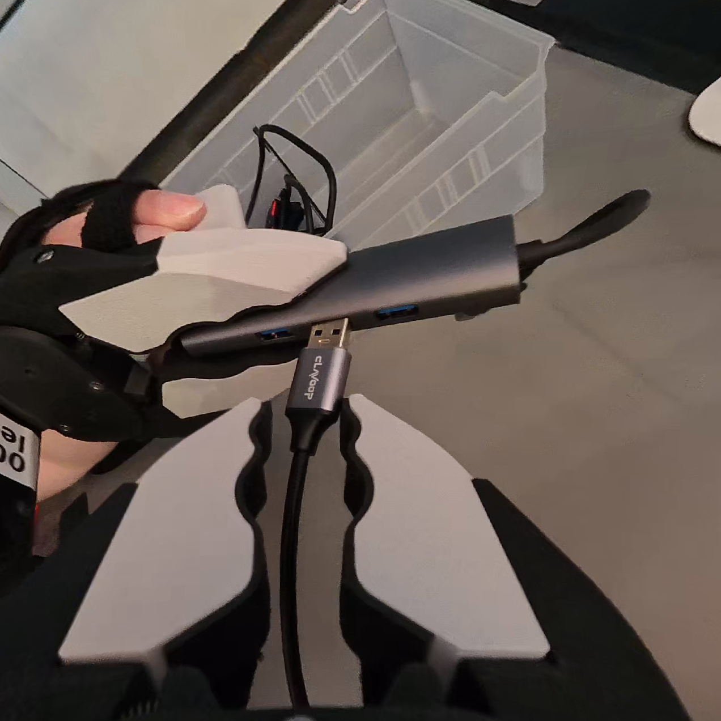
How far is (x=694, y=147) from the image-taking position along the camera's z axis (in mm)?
330

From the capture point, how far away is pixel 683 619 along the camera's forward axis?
8.26 inches

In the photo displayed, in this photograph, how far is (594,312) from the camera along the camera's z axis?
0.302 m

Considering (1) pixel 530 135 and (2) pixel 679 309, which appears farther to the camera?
(1) pixel 530 135

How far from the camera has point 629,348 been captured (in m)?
0.282

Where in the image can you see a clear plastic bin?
(441, 119)

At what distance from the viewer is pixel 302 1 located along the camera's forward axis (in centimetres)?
256.9

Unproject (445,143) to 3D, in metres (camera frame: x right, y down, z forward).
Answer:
(0.043, -0.116, 0.282)

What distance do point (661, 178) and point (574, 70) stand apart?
13.4cm

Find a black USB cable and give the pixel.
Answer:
(291, 531)

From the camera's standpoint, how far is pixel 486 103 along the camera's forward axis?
0.279m

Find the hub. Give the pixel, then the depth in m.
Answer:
(424, 270), 0.137 m

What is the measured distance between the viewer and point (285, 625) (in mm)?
115

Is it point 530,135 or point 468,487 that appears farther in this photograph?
point 530,135

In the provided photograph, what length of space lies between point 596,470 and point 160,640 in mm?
252

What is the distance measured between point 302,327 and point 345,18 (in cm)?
37.0

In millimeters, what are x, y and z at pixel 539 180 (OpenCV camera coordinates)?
(117, -116, 350)

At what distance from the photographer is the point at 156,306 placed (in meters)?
0.142

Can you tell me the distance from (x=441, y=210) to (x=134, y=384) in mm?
227

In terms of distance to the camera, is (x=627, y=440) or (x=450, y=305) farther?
(x=627, y=440)
